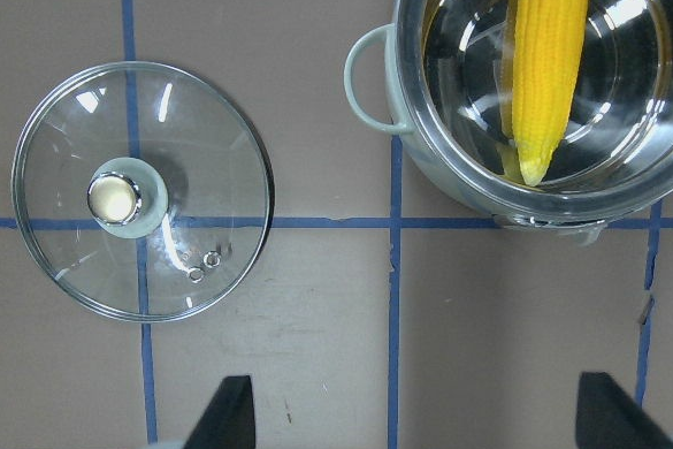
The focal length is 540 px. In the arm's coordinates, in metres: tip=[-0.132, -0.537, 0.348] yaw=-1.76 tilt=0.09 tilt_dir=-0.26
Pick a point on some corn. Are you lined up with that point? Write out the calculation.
Corn: pixel (551, 9)
Going straight down, the gripper lands at: (394, 257)
Error right in the image ~ 0.112 m
Error up in the image ~ 0.184 m
Image right, in the arm's axes = (cos(yaw), sin(yaw)) = (cos(-1.76), sin(-1.76)) = (-0.188, -0.982)
Image up, in the arm's axes = (-sin(yaw), cos(yaw)) = (0.982, -0.188)
Move = error right * image right + error up * image up = 0.112 * (-0.188, -0.982) + 0.184 * (0.982, -0.188) = (0.160, -0.145) m
Target = tip + move = (-0.132, -0.537) + (0.160, -0.145) = (0.028, -0.682) m
Length of the move = sqrt(0.160**2 + (-0.145)**2) = 0.216 m
Lined up (within 0.02 m)? 0.216 >= 0.02, so no
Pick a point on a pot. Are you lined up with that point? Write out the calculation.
Pot: pixel (654, 101)
Going straight down, the gripper lands at: (394, 257)
Error right in the image ~ 0.197 m
Error up in the image ~ 0.123 m
Image right, in the arm's axes = (cos(yaw), sin(yaw)) = (cos(-1.76), sin(-1.76)) = (-0.188, -0.982)
Image up, in the arm's axes = (-sin(yaw), cos(yaw)) = (0.982, -0.188)
Move = error right * image right + error up * image up = 0.197 * (-0.188, -0.982) + 0.123 * (0.982, -0.188) = (0.084, -0.217) m
Target = tip + move = (-0.132, -0.537) + (0.084, -0.217) = (-0.048, -0.754) m
Length of the move = sqrt(0.084**2 + (-0.217)**2) = 0.233 m
Lined up (within 0.02 m)? 0.233 >= 0.02, so no
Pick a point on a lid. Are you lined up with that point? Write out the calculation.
Lid: pixel (144, 184)
Going straight down, the gripper lands at: (394, 257)
Error right in the image ~ -0.206 m
Error up in the image ~ 0.067 m
Image right, in the arm's axes = (cos(yaw), sin(yaw)) = (cos(-1.76), sin(-1.76)) = (-0.188, -0.982)
Image up, in the arm's axes = (-sin(yaw), cos(yaw)) = (0.982, -0.188)
Move = error right * image right + error up * image up = -0.206 * (-0.188, -0.982) + 0.067 * (0.982, -0.188) = (0.105, 0.190) m
Target = tip + move = (-0.132, -0.537) + (0.105, 0.190) = (-0.027, -0.347) m
Length of the move = sqrt(0.105**2 + 0.190**2) = 0.217 m
Lined up (within 0.02 m)? 0.217 >= 0.02, so no
